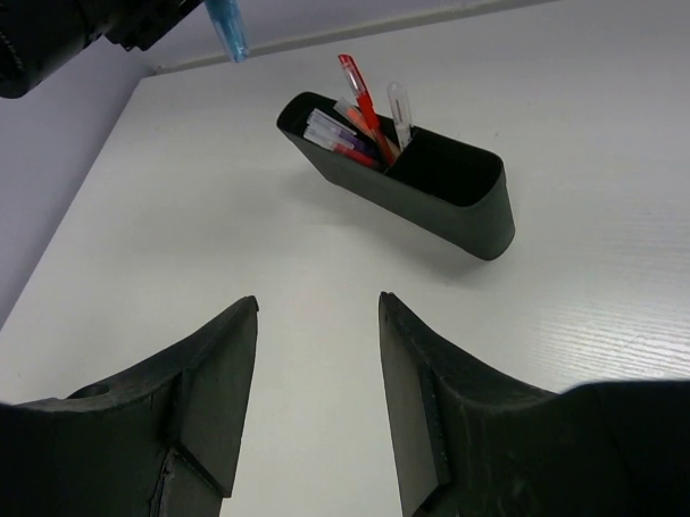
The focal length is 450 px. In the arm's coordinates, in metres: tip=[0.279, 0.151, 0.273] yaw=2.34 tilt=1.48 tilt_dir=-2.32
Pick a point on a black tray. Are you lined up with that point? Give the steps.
Black tray: pixel (446, 186)
Spot straight below the gripper: (475, 438)
Gap right in the image ≈ 0.021 m (measured in the arm's xy plane; from this camera angle, the point appears left of the landing spot)
Gap up in the image ≈ 0.200 m
Image right, in the arm's axes = (cos(yaw), sin(yaw)) = (cos(2.34), sin(2.34)) = (-0.696, 0.718)
Image up, in the arm's axes = (-sin(yaw), cos(yaw)) = (-0.718, -0.696)
Move = gap right × image right + gap up × image up = 0.021 × (-0.696, 0.718) + 0.200 × (-0.718, -0.696) = (-0.158, -0.124) m
Target = tip + move = (0.279, 0.151) + (-0.158, -0.124) = (0.121, 0.027) m
Distance to move = √((-0.158)² + (-0.124)²) = 0.201 m
Lined up (within 0.02 m)? 0.201 ≥ 0.02, so no
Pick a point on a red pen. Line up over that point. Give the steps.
Red pen: pixel (349, 67)
Spot straight below the gripper: (475, 438)
Gap right in the image ≈ -0.024 m
Gap up in the image ≈ 0.271 m
Image right, in the arm's axes = (cos(yaw), sin(yaw)) = (cos(2.34), sin(2.34)) = (-0.696, 0.718)
Image up, in the arm's axes = (-sin(yaw), cos(yaw)) = (-0.718, -0.696)
Move = gap right × image right + gap up × image up = -0.024 × (-0.696, 0.718) + 0.271 × (-0.718, -0.696) = (-0.178, -0.206) m
Target = tip + move = (0.279, 0.151) + (-0.178, -0.206) = (0.101, -0.055) m
Distance to move = √((-0.178)² + (-0.206)²) = 0.272 m
Already lined up (within 0.02 m)? 0.272 ≥ 0.02, so no
